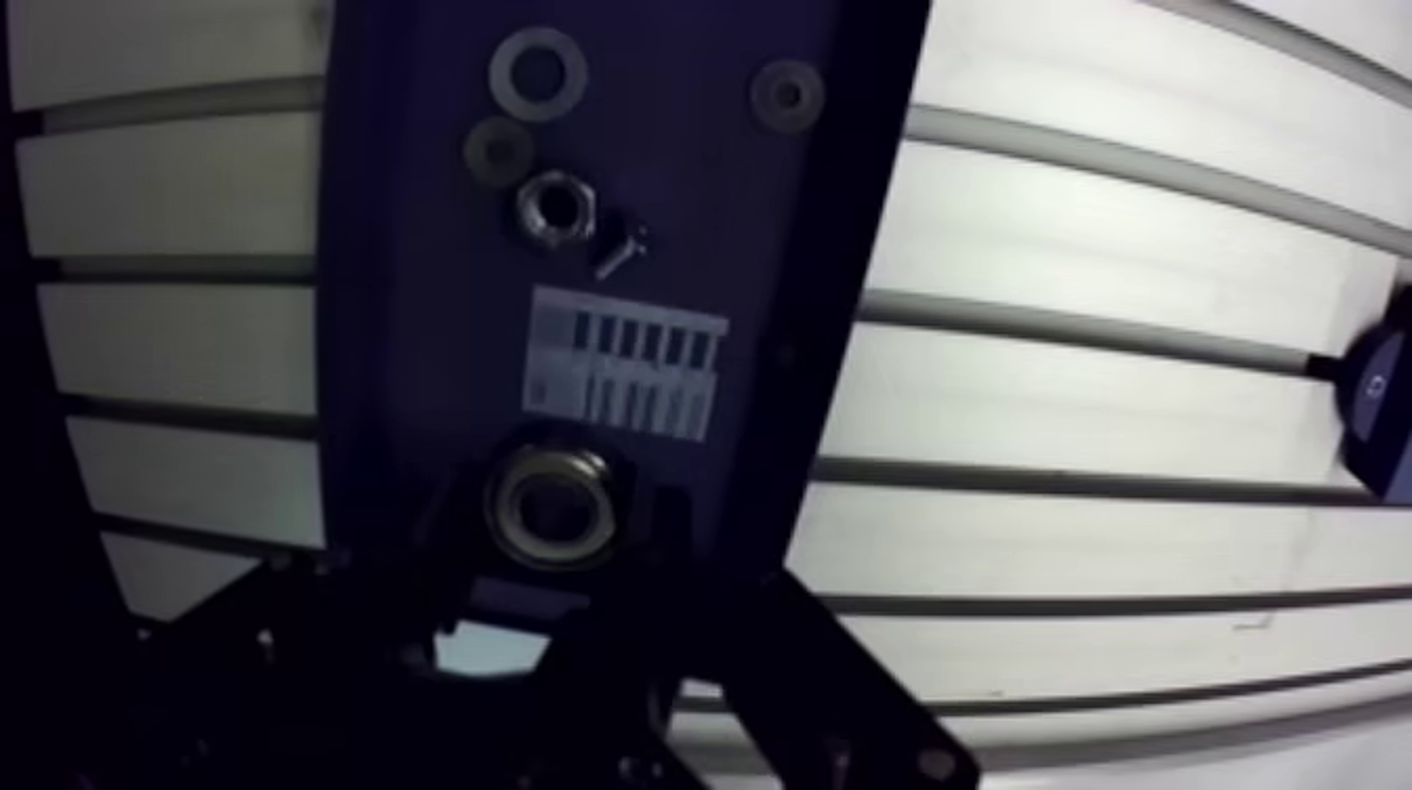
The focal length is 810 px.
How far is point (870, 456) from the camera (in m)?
0.228
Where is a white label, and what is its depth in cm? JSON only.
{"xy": [620, 356], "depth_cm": 20.8}
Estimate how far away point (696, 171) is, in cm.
18.7
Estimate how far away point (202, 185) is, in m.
0.191
